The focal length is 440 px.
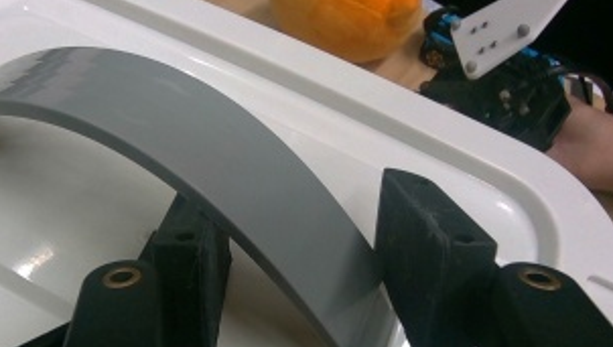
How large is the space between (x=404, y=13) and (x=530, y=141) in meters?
0.159

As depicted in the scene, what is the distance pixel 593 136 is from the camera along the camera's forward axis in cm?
32.2

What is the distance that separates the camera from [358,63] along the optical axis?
1.521 ft

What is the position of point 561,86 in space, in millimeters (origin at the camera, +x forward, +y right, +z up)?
(300, 162, 55)

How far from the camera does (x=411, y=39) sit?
49.8 cm

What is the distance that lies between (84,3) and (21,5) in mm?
21

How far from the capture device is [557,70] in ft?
0.958

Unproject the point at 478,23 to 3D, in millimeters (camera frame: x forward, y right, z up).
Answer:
(304, 111, 98)

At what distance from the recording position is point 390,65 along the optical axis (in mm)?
467

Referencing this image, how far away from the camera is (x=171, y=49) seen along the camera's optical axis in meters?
0.158

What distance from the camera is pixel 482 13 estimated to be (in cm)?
30.6

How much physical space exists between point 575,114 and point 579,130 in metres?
0.012

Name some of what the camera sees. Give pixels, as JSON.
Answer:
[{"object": "glossy lid", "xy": [39, 222]}, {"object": "grey handle", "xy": [169, 118]}]

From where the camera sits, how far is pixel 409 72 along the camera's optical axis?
1.523 feet

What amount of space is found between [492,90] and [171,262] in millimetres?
301
